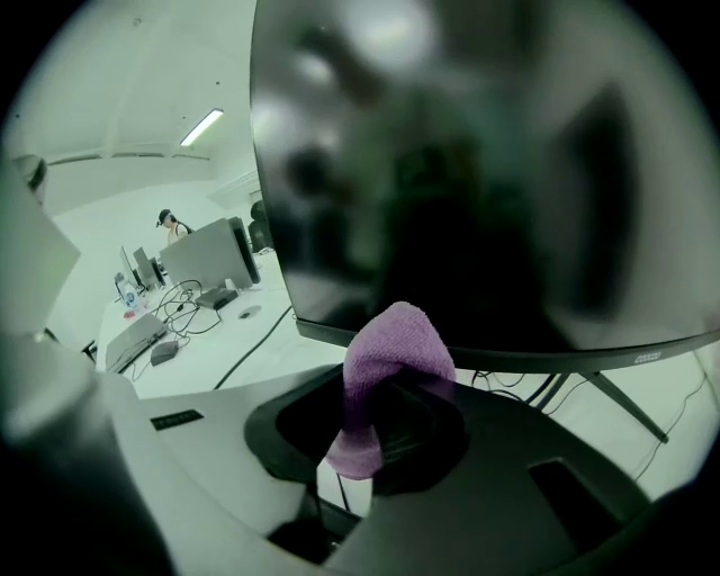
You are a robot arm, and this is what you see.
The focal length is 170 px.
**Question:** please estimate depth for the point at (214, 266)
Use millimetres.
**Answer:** The camera sees the point at (214, 266) at a depth of 536 millimetres.

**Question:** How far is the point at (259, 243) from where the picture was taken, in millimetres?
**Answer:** In camera coordinates, the point at (259, 243) has a depth of 1228 millimetres.

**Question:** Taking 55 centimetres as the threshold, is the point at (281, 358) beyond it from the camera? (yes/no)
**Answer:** No

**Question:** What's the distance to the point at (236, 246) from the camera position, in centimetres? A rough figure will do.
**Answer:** The point at (236, 246) is at a depth of 46 centimetres.

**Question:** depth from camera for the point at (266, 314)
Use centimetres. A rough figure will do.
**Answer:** From the viewpoint of this photo, the point at (266, 314) is 42 centimetres away.

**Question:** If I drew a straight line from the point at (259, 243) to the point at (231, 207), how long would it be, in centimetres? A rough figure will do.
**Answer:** From the point at (259, 243) to the point at (231, 207) it is 423 centimetres.

